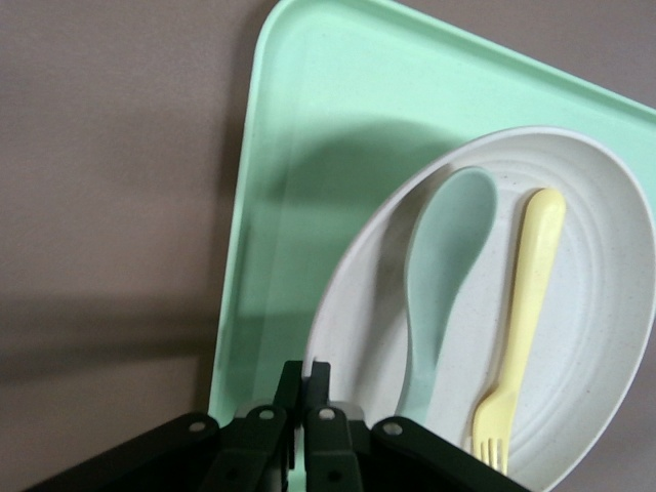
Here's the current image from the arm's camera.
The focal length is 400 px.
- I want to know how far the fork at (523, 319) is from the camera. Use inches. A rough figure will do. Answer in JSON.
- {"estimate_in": 7}
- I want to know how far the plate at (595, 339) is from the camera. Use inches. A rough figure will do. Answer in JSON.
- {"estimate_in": 8}
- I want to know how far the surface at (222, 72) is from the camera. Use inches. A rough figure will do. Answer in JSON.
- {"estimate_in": 6}
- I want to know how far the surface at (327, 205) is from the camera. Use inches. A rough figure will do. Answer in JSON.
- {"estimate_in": 8}
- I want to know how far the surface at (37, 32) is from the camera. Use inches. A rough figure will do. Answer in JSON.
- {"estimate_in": 5}
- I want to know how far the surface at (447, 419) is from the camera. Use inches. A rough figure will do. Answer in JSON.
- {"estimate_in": 8}
